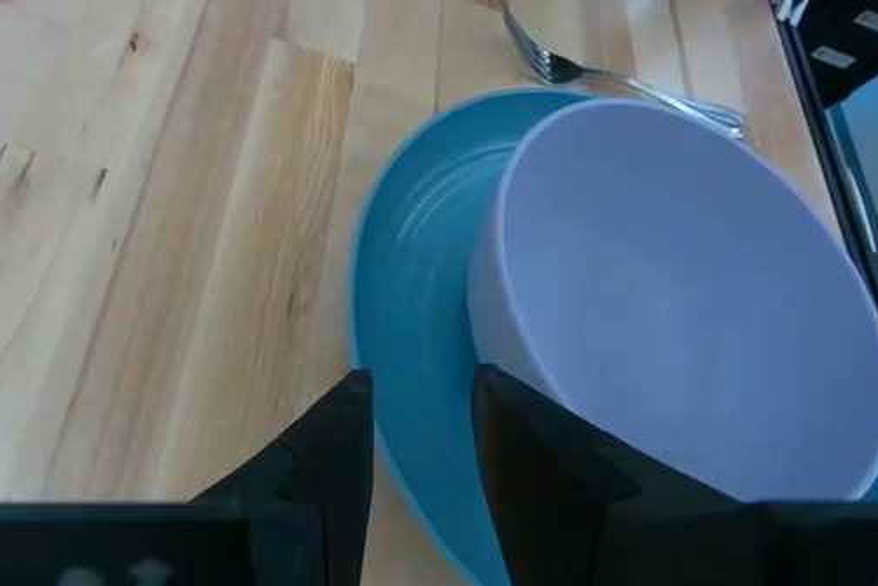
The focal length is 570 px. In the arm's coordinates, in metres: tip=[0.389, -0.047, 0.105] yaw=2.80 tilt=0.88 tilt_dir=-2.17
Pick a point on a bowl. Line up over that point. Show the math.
Bowl: at (670, 301)
Where the gripper would land: (307, 485)
Gap right in the picture ≈ 0.151 m
Gap up in the picture ≈ 0.079 m
Picture right, in the arm's axes = (cos(yaw), sin(yaw)) = (cos(2.80), sin(2.80)) = (-0.942, 0.335)
Picture up, in the arm's axes = (-sin(yaw), cos(yaw)) = (-0.335, -0.942)
Move = gap right × picture right + gap up × picture up = 0.151 × (-0.942, 0.335) + 0.079 × (-0.335, -0.942) = (-0.169, -0.024) m
Target = tip + move = (0.389, -0.047) + (-0.169, -0.024) = (0.220, -0.071) m
Distance to move = √((-0.169)² + (-0.024)²) = 0.171 m
Already lined up (within 0.02 m)? 0.171 ≥ 0.02, so no
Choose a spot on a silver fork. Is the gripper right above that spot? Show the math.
Silver fork: at (558, 70)
Where the gripper would land: (307, 485)
Gap right in the picture ≈ 0.136 m
Gap up in the picture ≈ 0.239 m
Picture right, in the arm's axes = (cos(yaw), sin(yaw)) = (cos(2.80), sin(2.80)) = (-0.942, 0.335)
Picture up, in the arm's axes = (-sin(yaw), cos(yaw)) = (-0.335, -0.942)
Move = gap right × picture right + gap up × picture up = 0.136 × (-0.942, 0.335) + 0.239 × (-0.335, -0.942) = (-0.208, -0.180) m
Target = tip + move = (0.389, -0.047) + (-0.208, -0.180) = (0.181, -0.227) m
Distance to move = √((-0.208)² + (-0.180)²) = 0.275 m
Lined up (within 0.02 m)? 0.275 ≥ 0.02, so no
